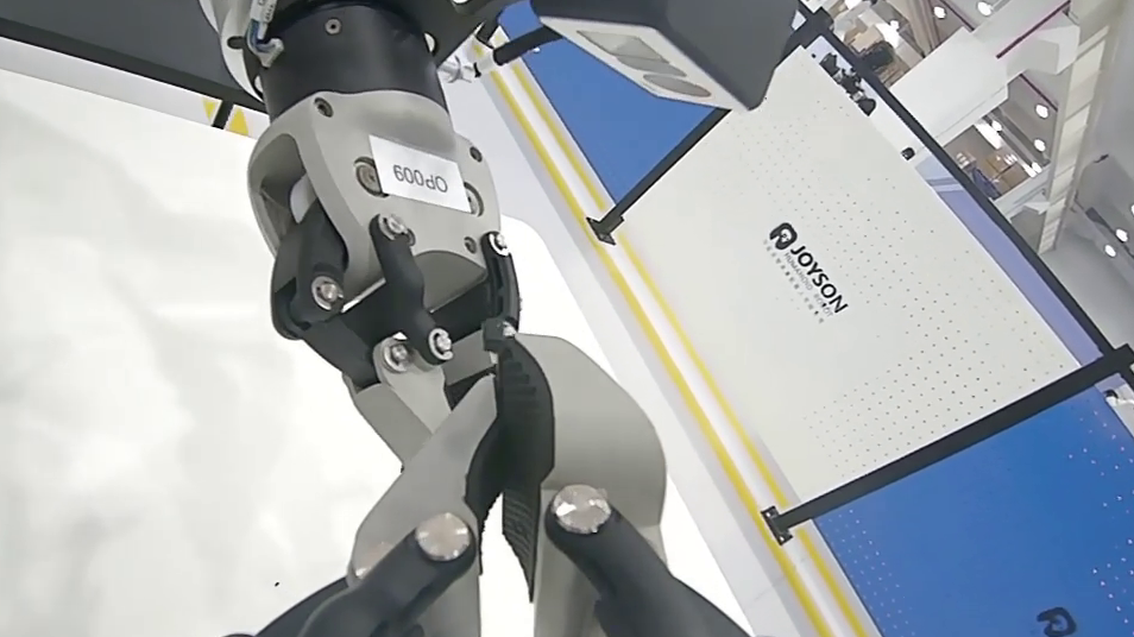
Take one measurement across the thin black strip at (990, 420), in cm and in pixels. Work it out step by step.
Physical span ≈ 100.2 cm
Edge pixels: (772, 530), (1132, 350)
Apparent span = √((1132 - 772)² + (530 - 350)²) = 402 px
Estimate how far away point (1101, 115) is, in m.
4.60
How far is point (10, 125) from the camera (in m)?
0.33
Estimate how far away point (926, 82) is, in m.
3.89
